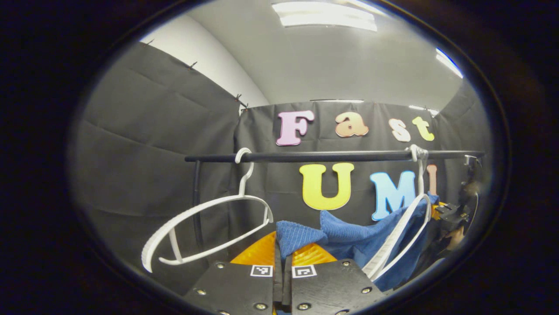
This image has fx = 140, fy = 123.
**Is distance camera to point (x=286, y=100) smaller than 68 in? Return JSON.**
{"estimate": false}

**Distance of the black upright post at pixel (x=196, y=197) relative to point (x=286, y=100)? Answer in inches. Return JSON.**
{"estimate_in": 106.0}

**Compute the depth of point (x=316, y=95) in camera coordinates. Answer in inches. Return JSON.**
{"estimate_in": 89.8}

